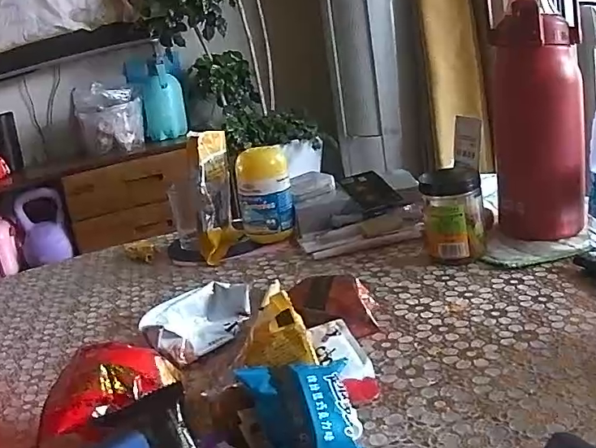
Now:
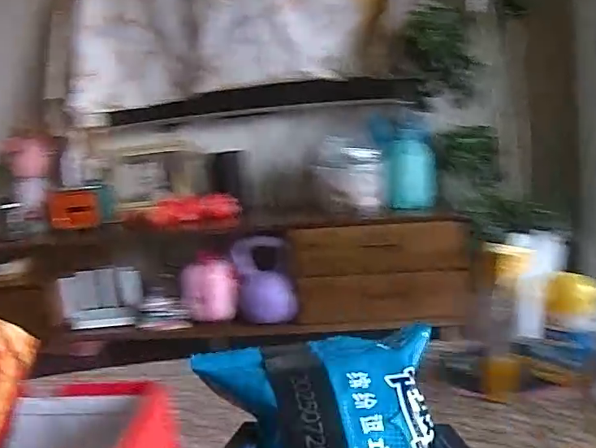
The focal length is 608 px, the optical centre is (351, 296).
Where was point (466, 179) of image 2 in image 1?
[223, 103]
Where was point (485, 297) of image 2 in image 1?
[195, 183]
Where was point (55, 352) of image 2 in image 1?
out of view
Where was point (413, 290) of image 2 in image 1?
hidden
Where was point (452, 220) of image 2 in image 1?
hidden
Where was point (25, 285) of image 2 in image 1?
out of view
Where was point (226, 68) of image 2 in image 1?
out of view
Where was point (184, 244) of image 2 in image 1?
out of view
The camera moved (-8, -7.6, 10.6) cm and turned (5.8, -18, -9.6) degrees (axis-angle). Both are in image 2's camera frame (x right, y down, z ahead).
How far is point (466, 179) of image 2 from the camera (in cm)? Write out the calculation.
Match in image 1: (223, 103)
Lens distortion: too large to triangulate
Depth: about 183.1 cm
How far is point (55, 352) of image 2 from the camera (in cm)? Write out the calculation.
Match in image 1: out of view, so can't triangulate
Depth: about 202.5 cm
